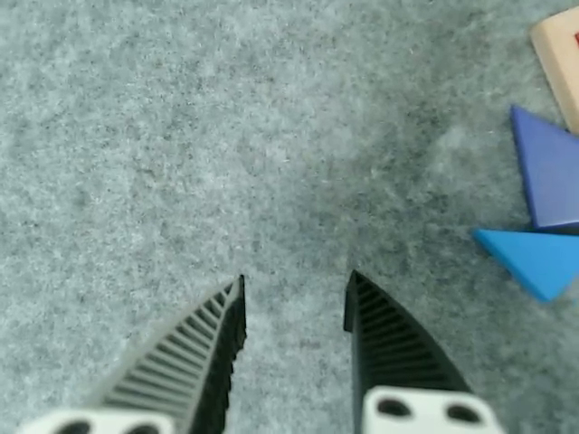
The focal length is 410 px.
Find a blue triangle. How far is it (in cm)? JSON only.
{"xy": [534, 259], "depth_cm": 12.8}
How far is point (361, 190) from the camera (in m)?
0.147
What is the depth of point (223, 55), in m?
0.155
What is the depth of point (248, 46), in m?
0.154
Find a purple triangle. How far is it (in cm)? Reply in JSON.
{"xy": [548, 176], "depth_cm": 13.5}
